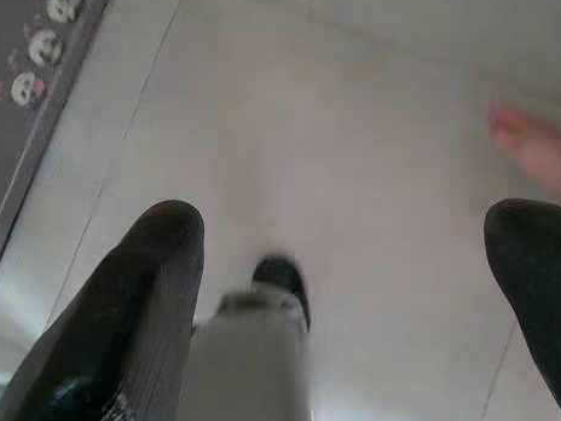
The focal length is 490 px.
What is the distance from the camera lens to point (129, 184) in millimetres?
664

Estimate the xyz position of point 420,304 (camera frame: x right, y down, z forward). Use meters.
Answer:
(0.180, 0.120, 0.627)

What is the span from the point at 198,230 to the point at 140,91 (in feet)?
2.03

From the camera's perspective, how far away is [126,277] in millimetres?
70

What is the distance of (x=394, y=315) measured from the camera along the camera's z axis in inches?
24.73

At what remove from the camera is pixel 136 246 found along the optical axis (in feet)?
0.26

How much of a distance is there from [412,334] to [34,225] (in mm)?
525

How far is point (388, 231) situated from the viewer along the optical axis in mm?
634

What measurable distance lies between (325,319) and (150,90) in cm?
39.0

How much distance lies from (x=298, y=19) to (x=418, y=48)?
0.559 ft

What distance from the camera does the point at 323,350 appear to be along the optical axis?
63.1 cm

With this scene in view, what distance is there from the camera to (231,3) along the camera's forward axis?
0.67 metres

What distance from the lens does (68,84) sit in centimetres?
67.7

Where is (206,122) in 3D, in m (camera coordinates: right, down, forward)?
(-0.101, -0.120, 0.661)

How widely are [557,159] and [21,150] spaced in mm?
678

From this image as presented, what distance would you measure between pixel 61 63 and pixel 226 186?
292 millimetres

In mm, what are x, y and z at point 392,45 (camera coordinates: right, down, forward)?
(152, -226, 650)

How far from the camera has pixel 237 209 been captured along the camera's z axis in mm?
650
